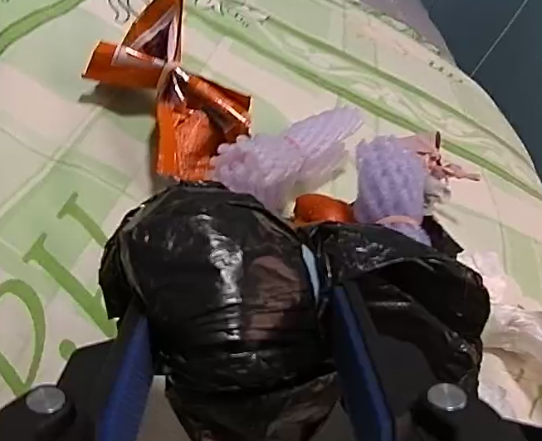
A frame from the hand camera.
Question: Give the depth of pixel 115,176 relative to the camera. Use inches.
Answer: 10.8

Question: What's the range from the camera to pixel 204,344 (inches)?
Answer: 4.1

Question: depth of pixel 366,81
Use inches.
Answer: 21.1

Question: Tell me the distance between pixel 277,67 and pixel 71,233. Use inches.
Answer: 12.0

